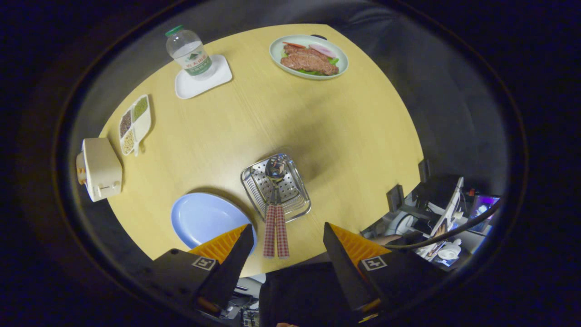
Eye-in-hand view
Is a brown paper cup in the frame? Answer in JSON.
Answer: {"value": false}
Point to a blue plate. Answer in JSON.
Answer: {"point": [204, 218]}
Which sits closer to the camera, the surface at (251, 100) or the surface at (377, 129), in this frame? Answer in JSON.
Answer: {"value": "surface at (251, 100)"}
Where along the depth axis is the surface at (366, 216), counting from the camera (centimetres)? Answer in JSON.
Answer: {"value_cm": 34.7}
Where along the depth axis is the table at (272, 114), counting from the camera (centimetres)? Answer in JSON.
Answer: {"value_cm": 28.9}
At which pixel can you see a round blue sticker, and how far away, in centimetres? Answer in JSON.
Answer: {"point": null, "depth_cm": null}
